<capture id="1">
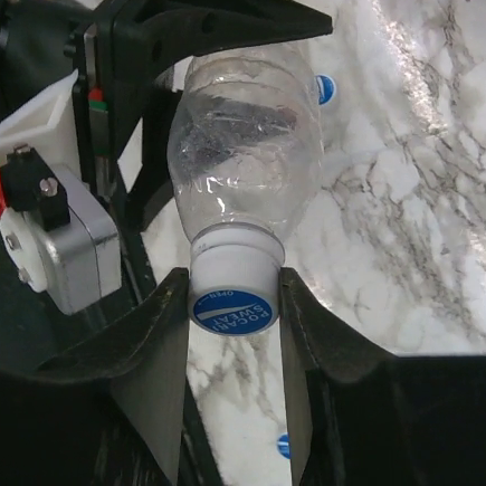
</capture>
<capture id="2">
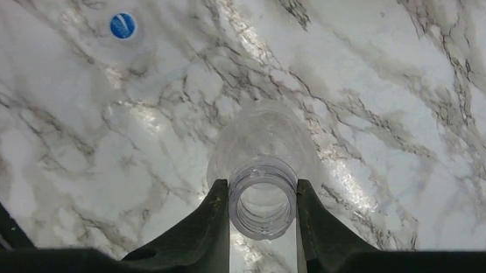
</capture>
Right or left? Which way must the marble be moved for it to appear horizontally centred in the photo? Left
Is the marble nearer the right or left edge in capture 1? Right
